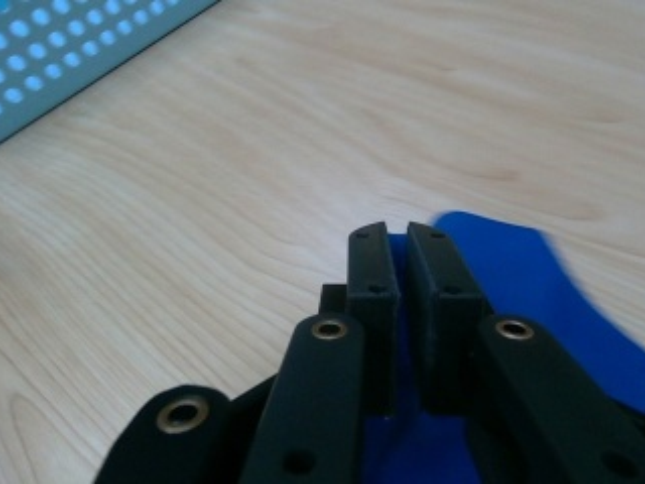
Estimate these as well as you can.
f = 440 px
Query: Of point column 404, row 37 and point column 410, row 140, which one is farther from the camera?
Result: point column 404, row 37
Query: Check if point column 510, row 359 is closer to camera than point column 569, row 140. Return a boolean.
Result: true
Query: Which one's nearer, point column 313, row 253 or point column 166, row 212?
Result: point column 313, row 253
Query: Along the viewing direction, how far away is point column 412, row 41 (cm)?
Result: 29.6
